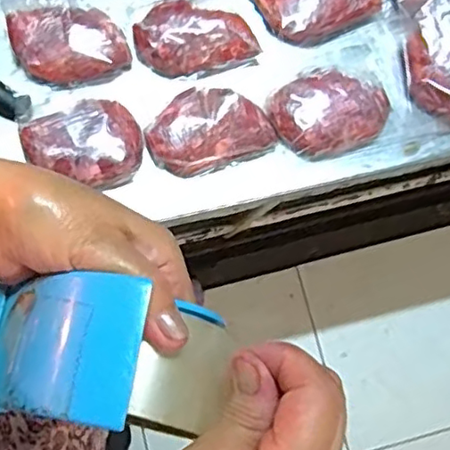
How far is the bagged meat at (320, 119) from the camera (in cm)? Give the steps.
Opposite edges: (266, 113), (389, 113)
Actual span: about 13.7 cm
Span in pixels = 389 - 266 = 123 px
Focal length: about 600 px
Distance from the camera = focal length * actual span / span in pixels = 600 * 13.7 / 123 = 66.8 cm
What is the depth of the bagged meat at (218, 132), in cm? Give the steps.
Opposite edges: (145, 134), (276, 135)
Actual span: about 14.4 cm
Span in pixels = sqrt((276 - 145)^2 + (135 - 134)^2) = 131 px
Distance from the camera = focal length * actual span / span in pixels = 600 * 14.4 / 131 = 66.0 cm
